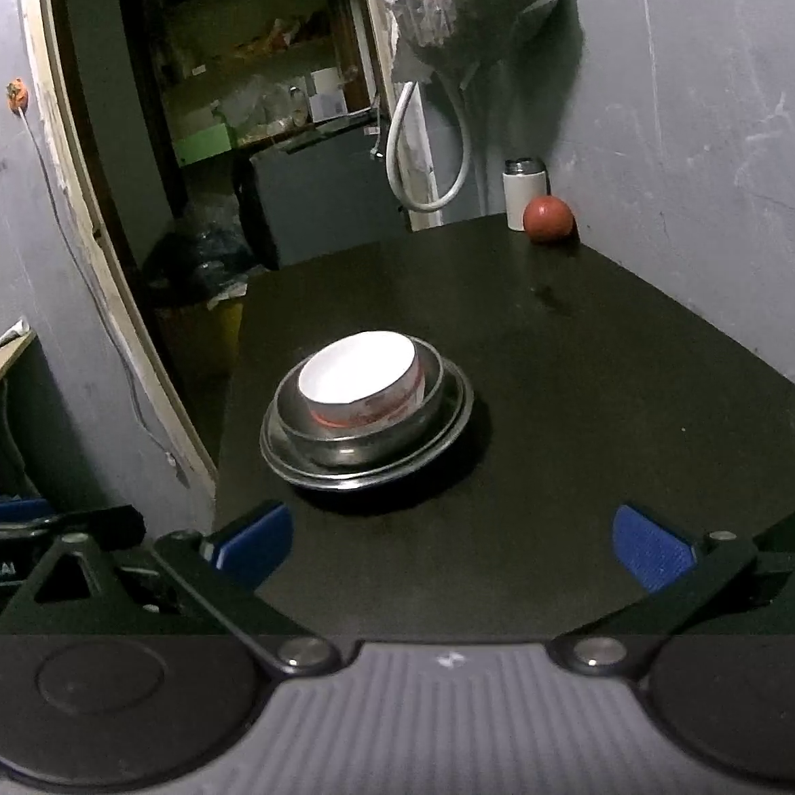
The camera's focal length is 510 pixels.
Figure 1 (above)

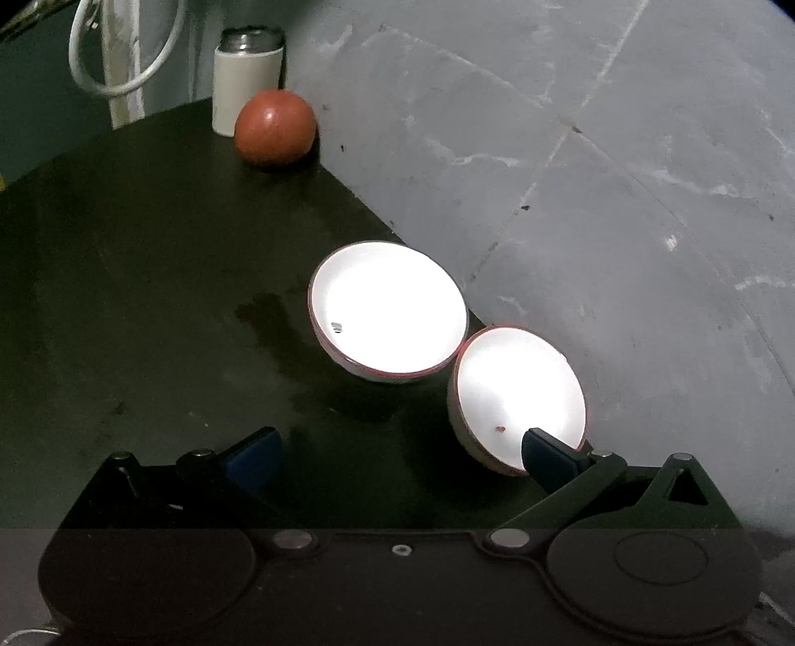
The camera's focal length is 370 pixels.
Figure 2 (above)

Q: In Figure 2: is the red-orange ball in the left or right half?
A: left
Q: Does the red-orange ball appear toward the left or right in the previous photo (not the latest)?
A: right
